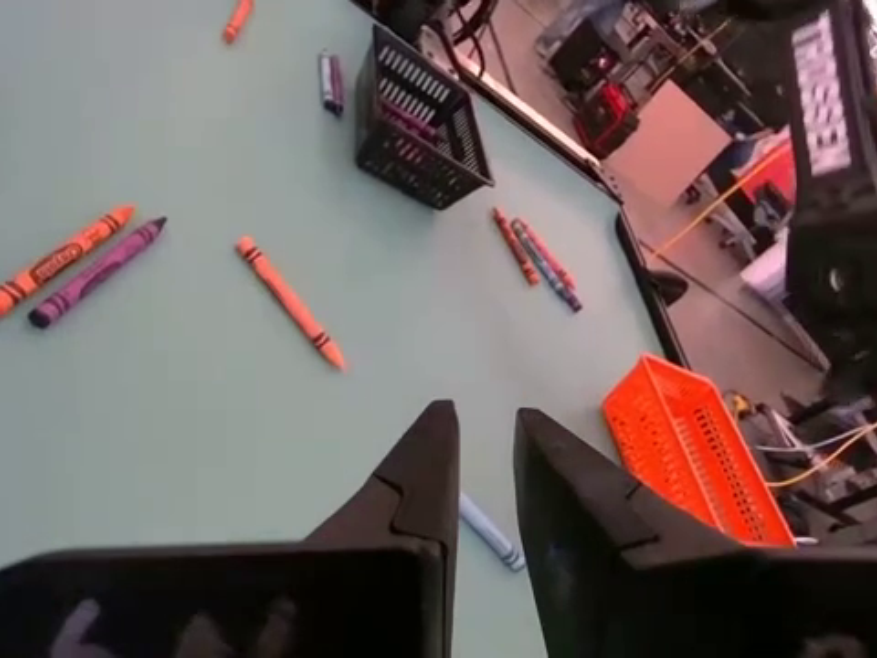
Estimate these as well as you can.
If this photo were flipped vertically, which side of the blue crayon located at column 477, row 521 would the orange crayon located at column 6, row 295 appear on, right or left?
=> left
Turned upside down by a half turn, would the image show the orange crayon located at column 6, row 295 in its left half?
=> no
